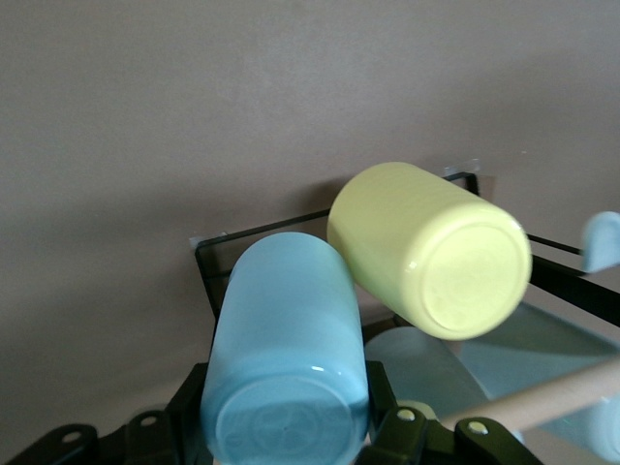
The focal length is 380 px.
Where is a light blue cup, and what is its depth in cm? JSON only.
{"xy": [285, 394], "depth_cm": 11.5}
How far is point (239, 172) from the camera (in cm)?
27.9
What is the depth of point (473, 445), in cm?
9.8
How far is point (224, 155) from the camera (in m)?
0.27
